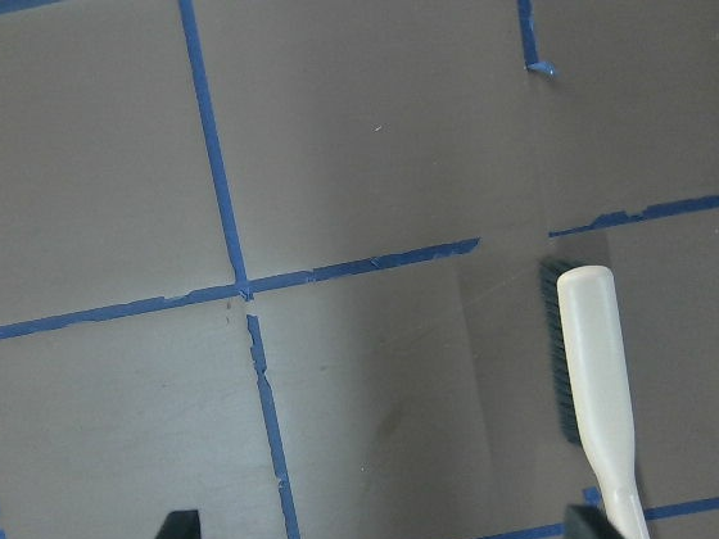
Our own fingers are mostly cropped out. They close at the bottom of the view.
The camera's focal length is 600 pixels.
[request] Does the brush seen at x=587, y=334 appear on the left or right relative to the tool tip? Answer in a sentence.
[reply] For the brush seen at x=587, y=334, it's right.
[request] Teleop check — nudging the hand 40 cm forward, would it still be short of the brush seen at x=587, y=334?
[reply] no
